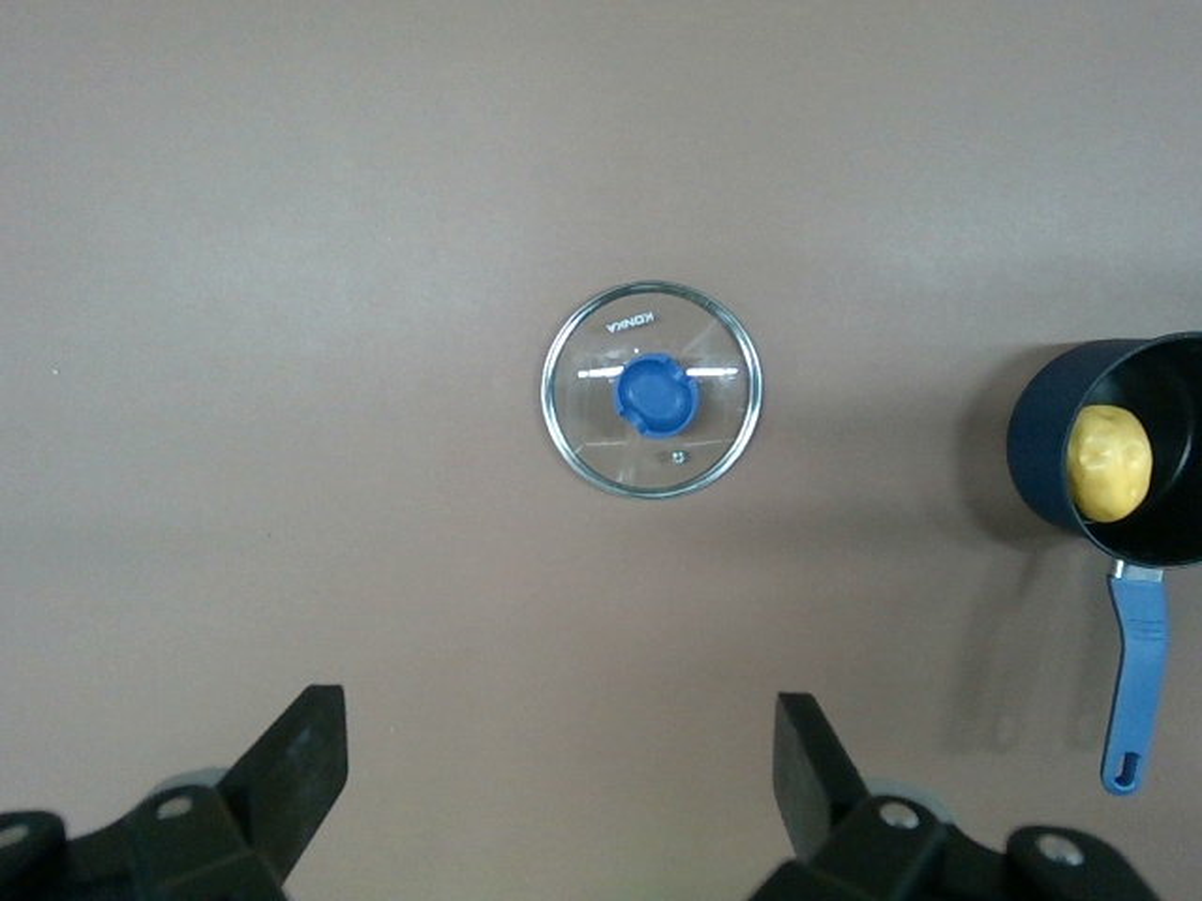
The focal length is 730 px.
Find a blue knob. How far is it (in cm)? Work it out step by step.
Pixel: (658, 395)
Opposite edges: (625, 366), (686, 427)
Apparent size = √((686 - 625)² + (427 - 366)²) = 86 px
Actual size ≈ 6.3 cm
Distance from the camera = focal length · actual size / apparent size = 730 · 6.3 / 86 = 53.5 cm
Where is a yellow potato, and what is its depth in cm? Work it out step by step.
Pixel: (1109, 442)
Opposite edges: (1109, 406), (1109, 520)
Apparent size = 520 - 406 = 114 px
Actual size ≈ 8.7 cm
Distance from the camera = focal length · actual size / apparent size = 730 · 8.7 / 114 = 55.7 cm
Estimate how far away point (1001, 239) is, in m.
0.567
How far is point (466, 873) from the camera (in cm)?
64.9
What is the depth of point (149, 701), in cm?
61.8
